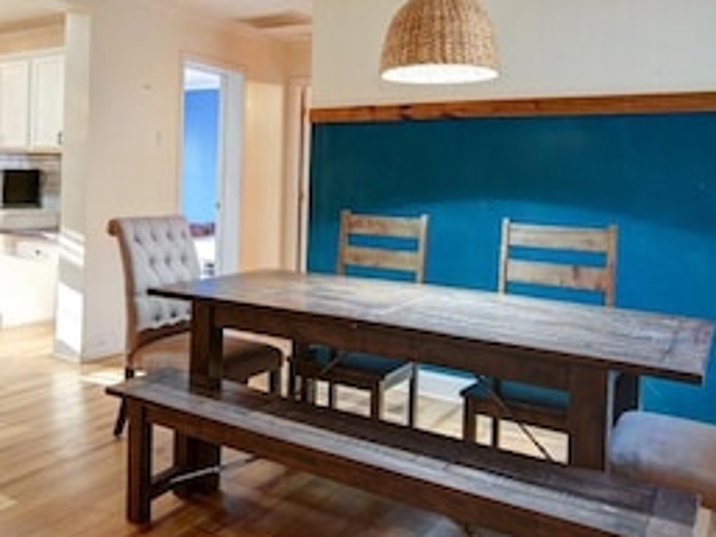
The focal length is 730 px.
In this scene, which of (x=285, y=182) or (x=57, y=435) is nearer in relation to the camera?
(x=57, y=435)

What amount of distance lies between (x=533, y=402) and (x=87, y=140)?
2892 mm

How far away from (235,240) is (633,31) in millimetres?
3388

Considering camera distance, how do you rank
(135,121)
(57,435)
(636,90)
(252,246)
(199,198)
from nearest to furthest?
(57,435) → (636,90) → (135,121) → (252,246) → (199,198)

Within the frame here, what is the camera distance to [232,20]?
530 centimetres

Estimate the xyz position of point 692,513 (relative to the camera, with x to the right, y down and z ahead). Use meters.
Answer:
(0.75, 0.55, 2.03)

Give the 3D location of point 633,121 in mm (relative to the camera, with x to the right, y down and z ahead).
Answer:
(1262, -739, 3799)

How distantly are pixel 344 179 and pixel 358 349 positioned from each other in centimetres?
211

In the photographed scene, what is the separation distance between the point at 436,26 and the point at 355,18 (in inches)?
78.3

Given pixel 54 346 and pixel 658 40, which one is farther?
pixel 54 346

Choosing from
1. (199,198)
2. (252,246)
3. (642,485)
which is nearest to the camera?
(642,485)

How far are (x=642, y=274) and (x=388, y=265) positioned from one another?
118 cm

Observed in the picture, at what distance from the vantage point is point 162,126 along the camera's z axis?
480cm

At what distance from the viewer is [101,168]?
433 centimetres

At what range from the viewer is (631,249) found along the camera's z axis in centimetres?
384

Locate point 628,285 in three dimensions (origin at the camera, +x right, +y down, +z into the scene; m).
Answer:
(1.21, 0.04, 3.85)

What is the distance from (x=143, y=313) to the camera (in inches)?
127

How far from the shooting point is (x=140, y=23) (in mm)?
4504

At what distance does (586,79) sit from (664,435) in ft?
6.57

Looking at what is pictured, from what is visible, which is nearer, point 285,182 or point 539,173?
point 539,173

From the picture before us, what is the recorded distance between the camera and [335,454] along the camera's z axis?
2176mm

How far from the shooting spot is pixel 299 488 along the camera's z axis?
9.83 ft

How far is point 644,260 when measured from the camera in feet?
12.5
